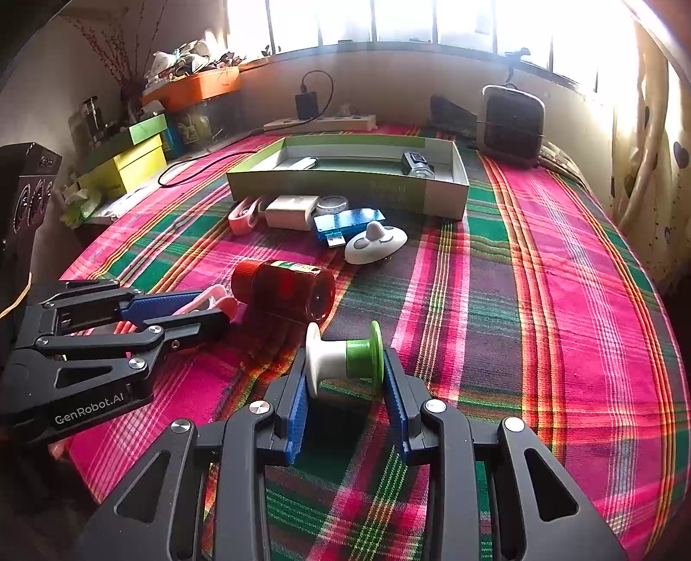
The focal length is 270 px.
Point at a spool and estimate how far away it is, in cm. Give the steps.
Position in the image: (329, 359)
Endpoints: (305, 360), (383, 357)
Apparent size = sqrt((383 - 305)^2 + (360 - 357)^2) = 78 px
Physical size ≈ 3.1 cm
Depth = focal length * physical size / apparent size = 270 * 3.1 / 78 = 10.7 cm
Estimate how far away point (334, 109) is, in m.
0.553
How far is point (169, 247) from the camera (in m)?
0.223
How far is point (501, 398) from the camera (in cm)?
10.7
